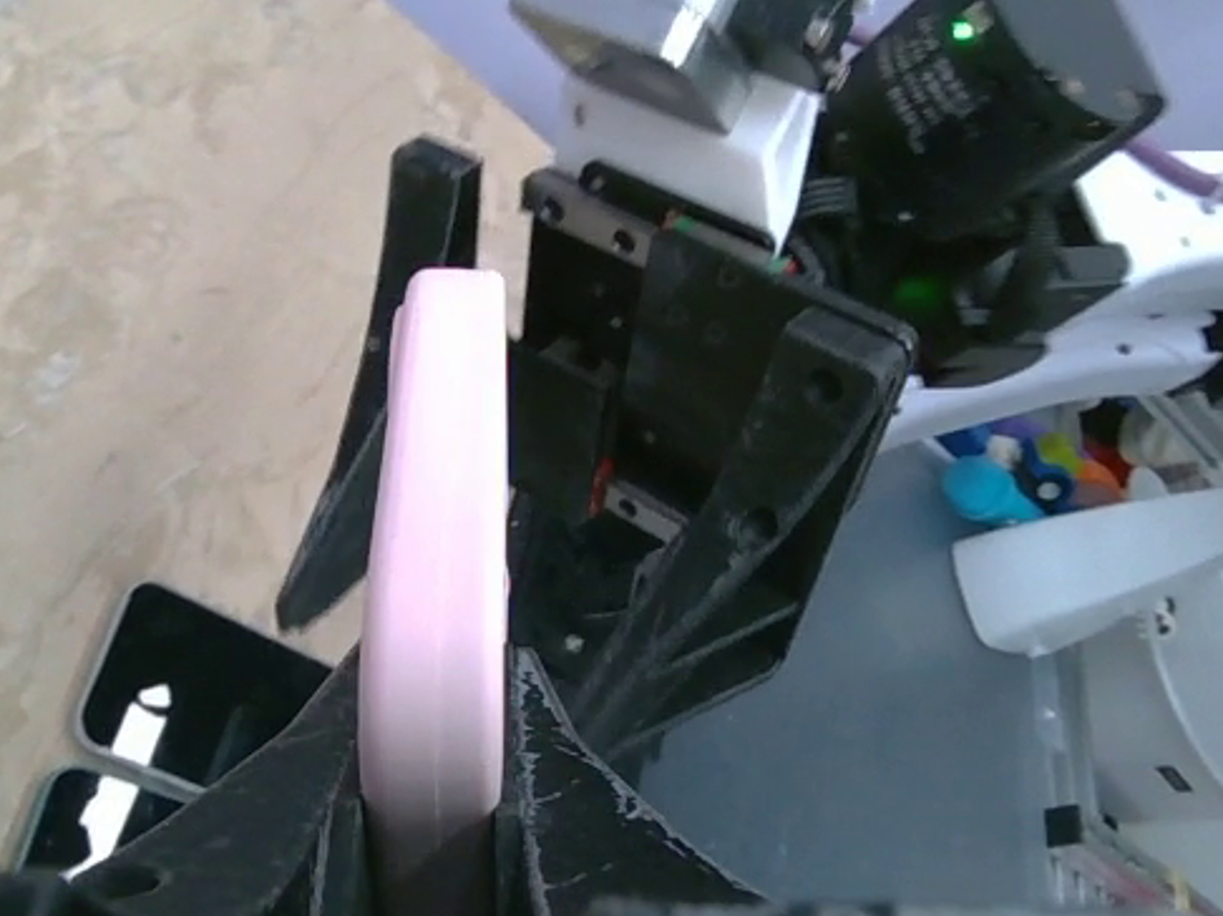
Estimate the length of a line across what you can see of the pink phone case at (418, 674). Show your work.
True span ≈ 1.3 cm
Endpoints: (360, 674), (504, 676)
Apparent span = √((504 - 360)² + (676 - 674)²) = 144 px
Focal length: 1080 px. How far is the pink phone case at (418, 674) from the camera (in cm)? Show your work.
Depth = focal length × true span / apparent span = 1080 × 1.3 / 144 = 9.8 cm
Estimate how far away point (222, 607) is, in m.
0.454
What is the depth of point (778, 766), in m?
0.632
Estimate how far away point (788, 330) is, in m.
0.214
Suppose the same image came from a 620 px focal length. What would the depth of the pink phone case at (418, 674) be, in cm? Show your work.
Depth = focal length × true span / apparent span = 620 × 1.3 / 144 = 5.6 cm
